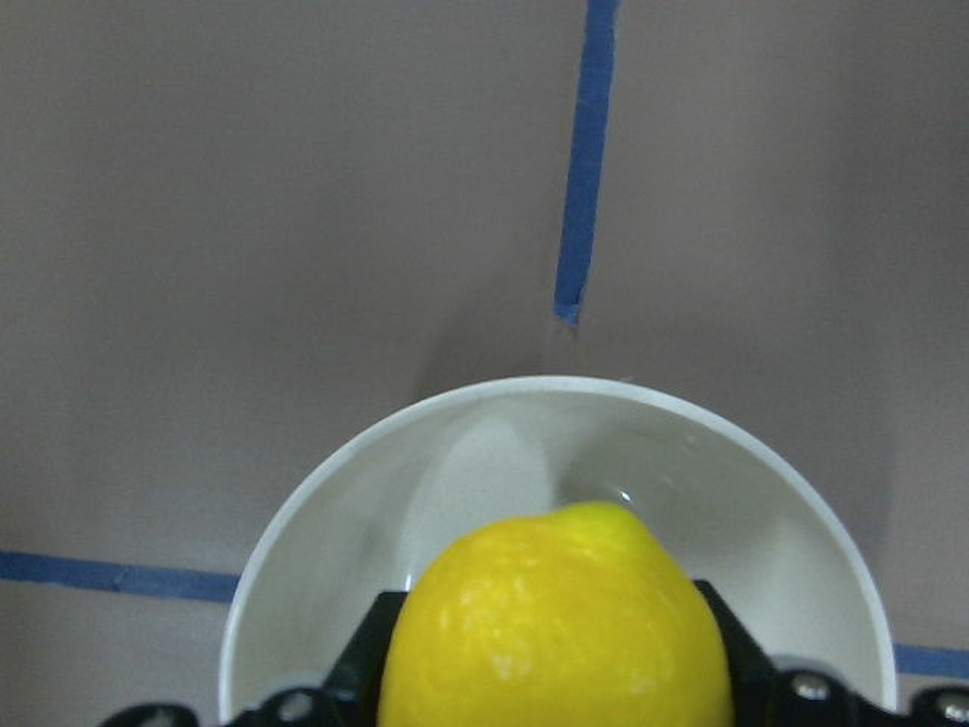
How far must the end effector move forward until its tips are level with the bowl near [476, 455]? 5.1 centimeters
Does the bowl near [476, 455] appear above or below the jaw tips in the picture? above
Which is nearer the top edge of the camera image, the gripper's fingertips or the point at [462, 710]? the gripper's fingertips
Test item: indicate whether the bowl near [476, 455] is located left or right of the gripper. left
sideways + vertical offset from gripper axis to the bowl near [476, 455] 1.5 centimeters left; 2.5 centimeters up
